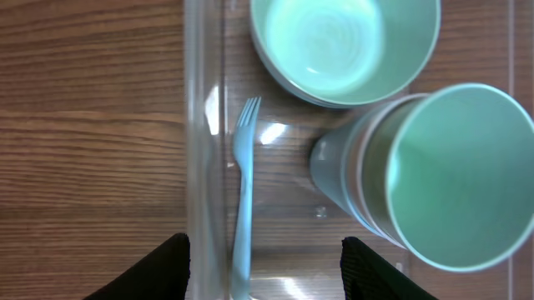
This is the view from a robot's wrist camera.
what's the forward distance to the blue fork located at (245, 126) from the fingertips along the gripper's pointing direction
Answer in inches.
5.3 inches.
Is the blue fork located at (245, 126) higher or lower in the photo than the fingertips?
Higher.
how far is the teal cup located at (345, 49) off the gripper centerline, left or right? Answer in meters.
Right: 0.060 meters.
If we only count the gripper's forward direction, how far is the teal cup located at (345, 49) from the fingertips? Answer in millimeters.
148 millimeters.
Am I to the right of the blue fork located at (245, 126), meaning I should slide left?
Yes.
